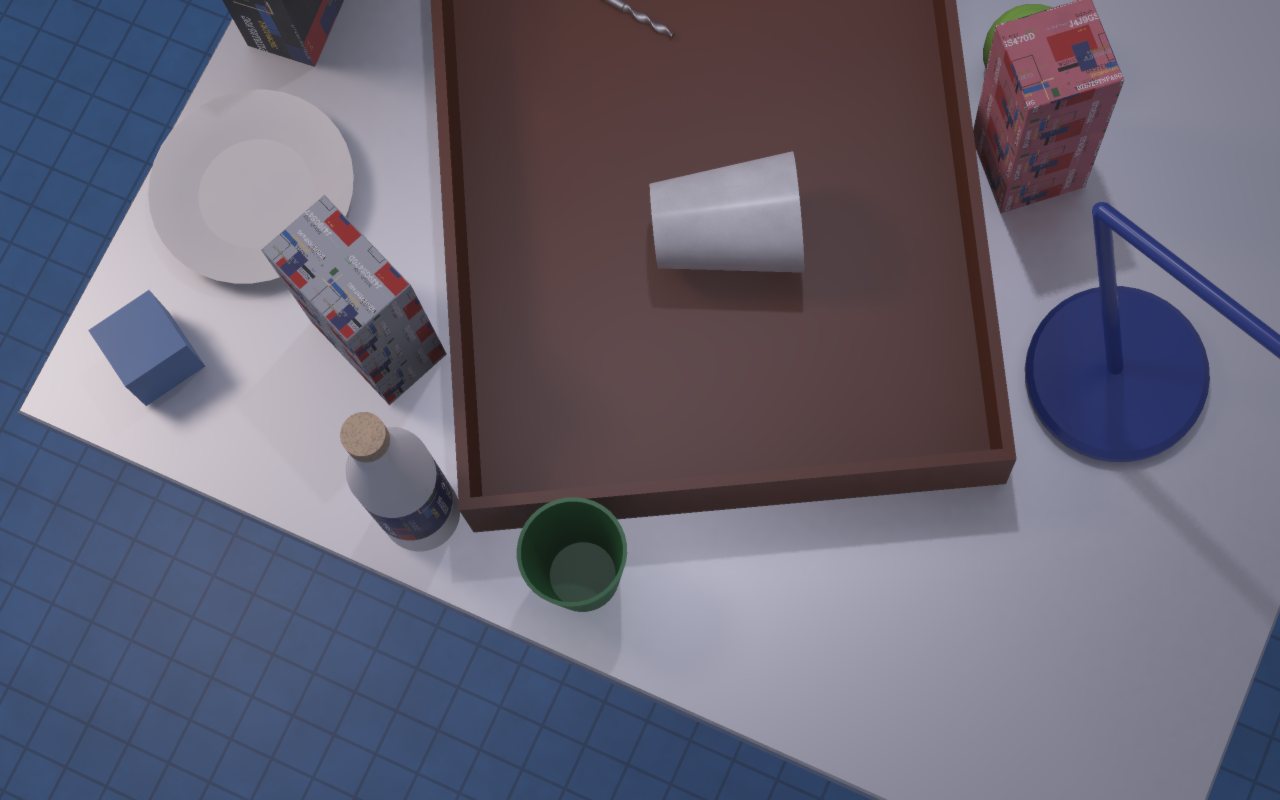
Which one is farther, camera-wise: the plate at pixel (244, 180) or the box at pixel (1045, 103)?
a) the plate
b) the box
a
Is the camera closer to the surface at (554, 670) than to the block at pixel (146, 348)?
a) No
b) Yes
a
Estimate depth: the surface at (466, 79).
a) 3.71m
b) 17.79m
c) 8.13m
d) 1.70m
d
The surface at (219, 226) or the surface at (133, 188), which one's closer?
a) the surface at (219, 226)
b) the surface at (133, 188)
a
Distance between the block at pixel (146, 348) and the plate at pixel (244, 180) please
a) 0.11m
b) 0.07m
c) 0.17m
c
